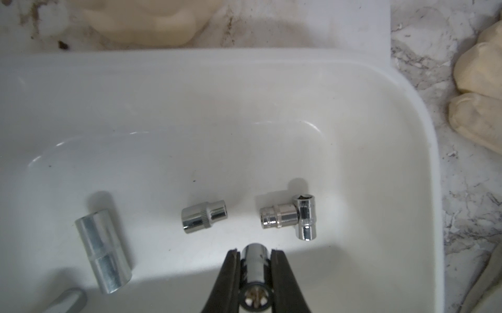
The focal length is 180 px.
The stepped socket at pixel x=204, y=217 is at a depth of 0.119 m.
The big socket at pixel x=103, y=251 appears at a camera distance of 0.111 m.
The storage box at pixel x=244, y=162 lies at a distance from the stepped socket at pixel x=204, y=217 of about 0.045 m.
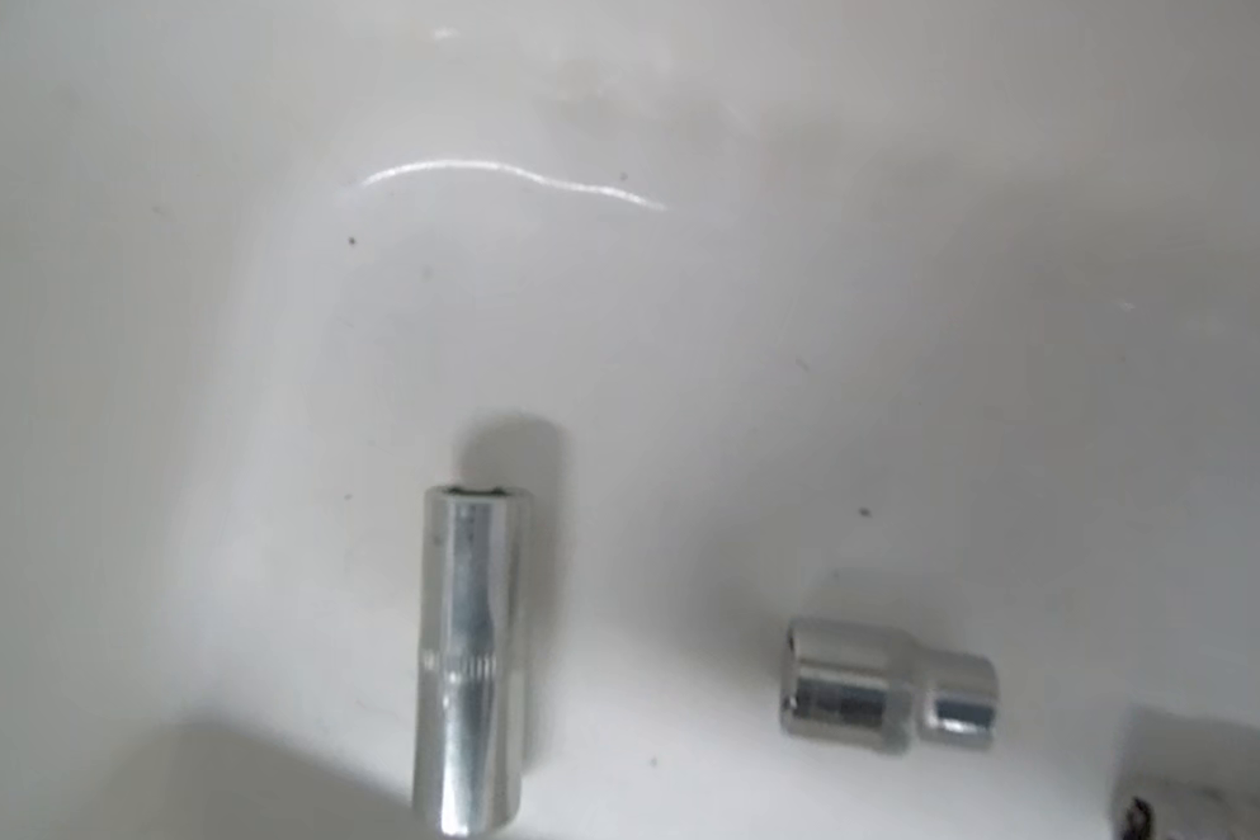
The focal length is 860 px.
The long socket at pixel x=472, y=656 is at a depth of 0.136 m.
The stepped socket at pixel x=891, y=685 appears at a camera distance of 0.120 m.
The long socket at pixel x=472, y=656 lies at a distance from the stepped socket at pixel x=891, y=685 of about 0.063 m.
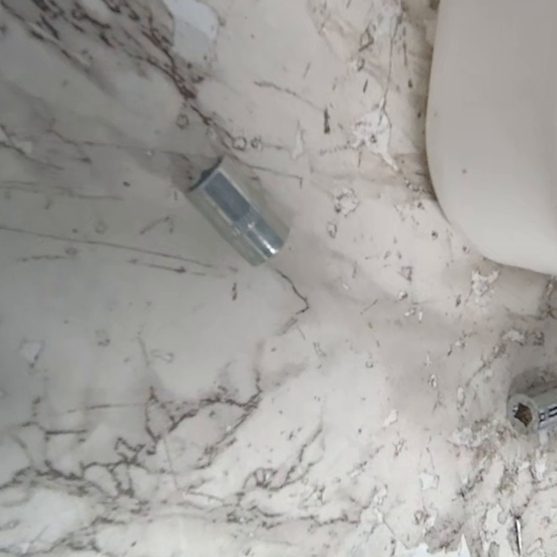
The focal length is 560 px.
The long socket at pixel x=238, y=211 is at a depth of 0.134 m.
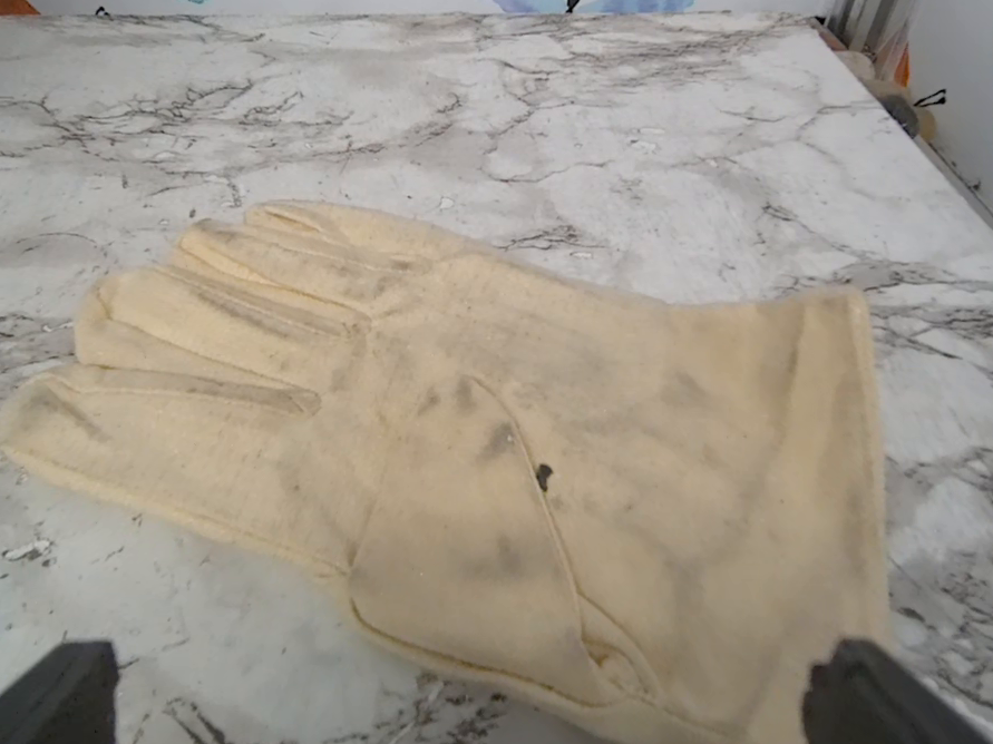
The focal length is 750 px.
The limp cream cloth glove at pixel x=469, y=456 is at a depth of 0.208 m.
